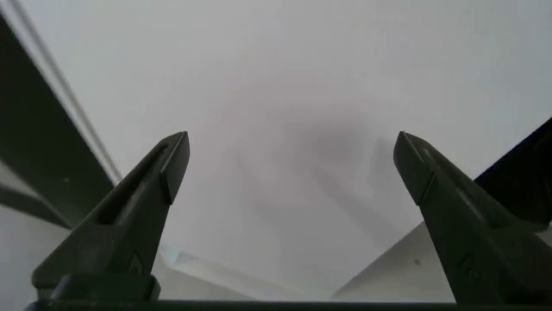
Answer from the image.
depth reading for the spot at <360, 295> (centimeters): 42.8
